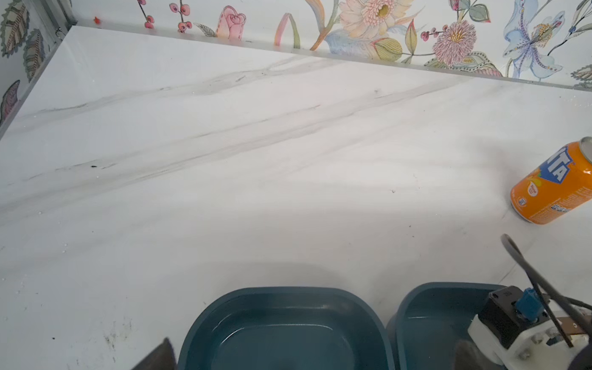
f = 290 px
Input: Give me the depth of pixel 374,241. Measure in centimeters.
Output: 35.1 centimeters
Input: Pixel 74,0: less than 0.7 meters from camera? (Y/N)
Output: Y
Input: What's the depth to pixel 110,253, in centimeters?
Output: 30.9 centimeters
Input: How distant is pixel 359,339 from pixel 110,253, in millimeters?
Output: 265 millimeters
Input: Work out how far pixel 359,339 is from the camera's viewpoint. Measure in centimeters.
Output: 26.2 centimeters
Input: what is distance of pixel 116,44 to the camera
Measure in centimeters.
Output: 48.6 centimeters
